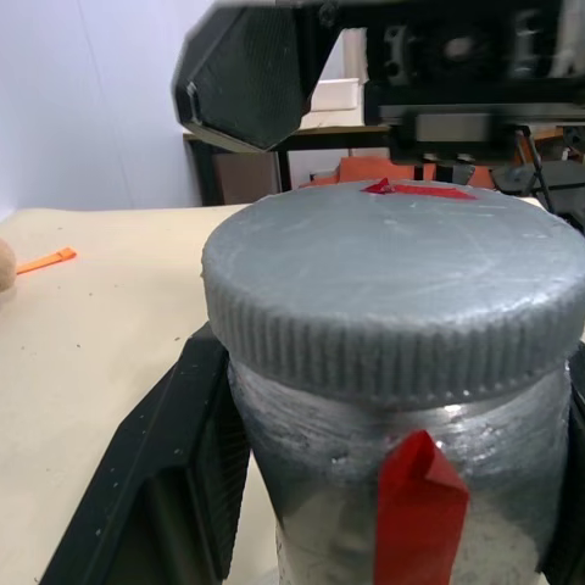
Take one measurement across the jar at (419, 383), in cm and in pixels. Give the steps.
Physical span ≈ 4.5 cm
Endpoints: (232, 383), (568, 383)
Span in the image = 568 − 232 = 336 px
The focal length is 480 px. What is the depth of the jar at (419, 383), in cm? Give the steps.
Depth = focal length × physical span / span in the image = 480 × 4.5 / 336 = 6.4 cm
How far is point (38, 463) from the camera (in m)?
0.30
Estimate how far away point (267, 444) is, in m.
0.06
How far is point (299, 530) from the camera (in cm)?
6.8
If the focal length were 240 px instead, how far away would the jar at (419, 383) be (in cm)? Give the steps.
Depth = focal length × physical span / span in the image = 240 × 4.5 / 336 = 3.2 cm
